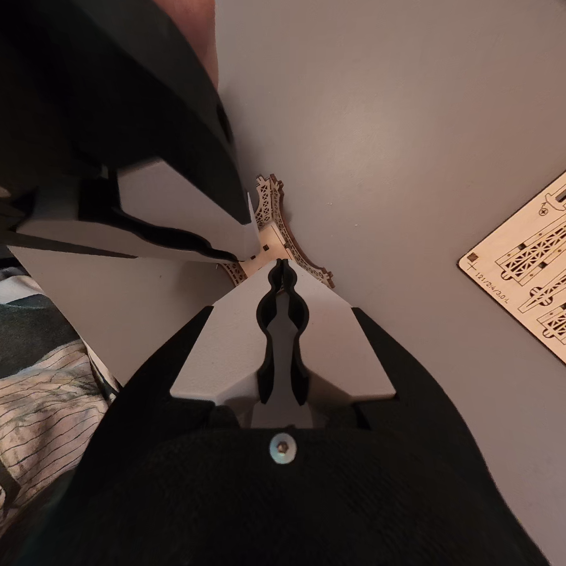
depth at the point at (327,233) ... 155 millimeters
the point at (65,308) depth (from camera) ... 222 millimeters
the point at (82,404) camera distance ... 249 millimeters
